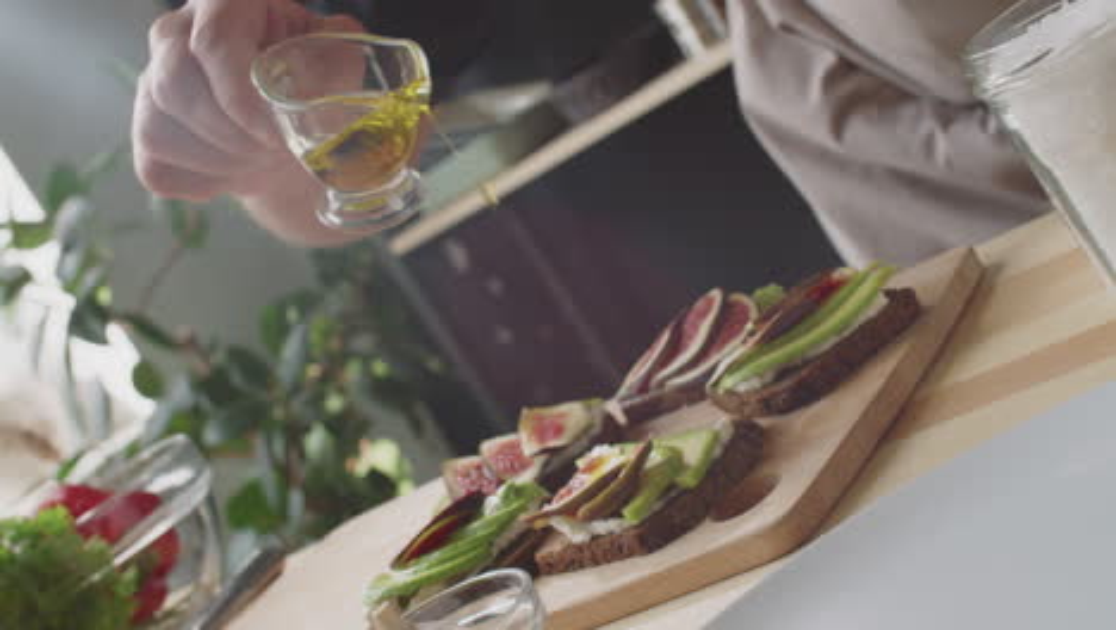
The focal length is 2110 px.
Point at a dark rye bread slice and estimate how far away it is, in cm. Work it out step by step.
Position in the image: (664, 516)
Opposite edges: (542, 573), (761, 452)
Size in the image = √((761 - 542)² + (573 - 452)²) = 250 px
Real size ≈ 10.9 cm
Distance = focal length × real size / size in the image = 2110 × 10.9 / 250 = 92.0 cm
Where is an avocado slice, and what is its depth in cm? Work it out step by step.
Position in the image: (814, 330)
Opposite edges: (721, 390), (893, 273)
Size in the image = √((893 - 721)² + (390 - 273)²) = 208 px
Real size ≈ 9.6 cm
Distance = focal length × real size / size in the image = 2110 × 9.6 / 208 = 97.4 cm
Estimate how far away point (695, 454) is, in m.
0.918
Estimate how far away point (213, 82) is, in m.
1.054
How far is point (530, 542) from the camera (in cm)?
95.9
